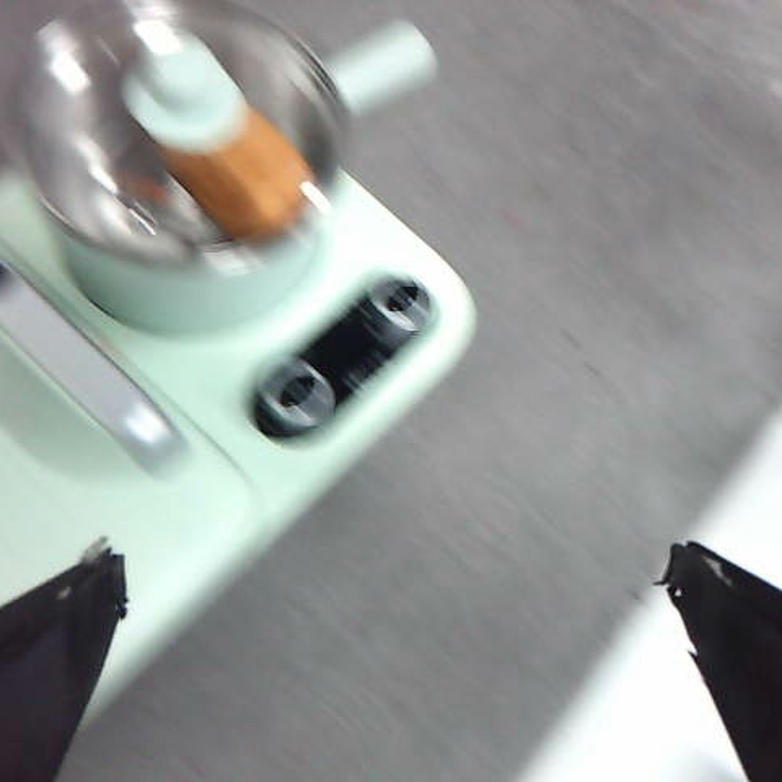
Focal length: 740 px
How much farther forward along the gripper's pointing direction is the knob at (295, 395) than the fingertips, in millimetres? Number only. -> 270
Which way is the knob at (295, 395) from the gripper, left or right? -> left
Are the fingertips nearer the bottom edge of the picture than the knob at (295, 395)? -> yes
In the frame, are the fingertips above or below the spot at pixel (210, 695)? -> above
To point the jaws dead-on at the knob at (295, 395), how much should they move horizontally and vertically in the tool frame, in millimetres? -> left 58; down 71
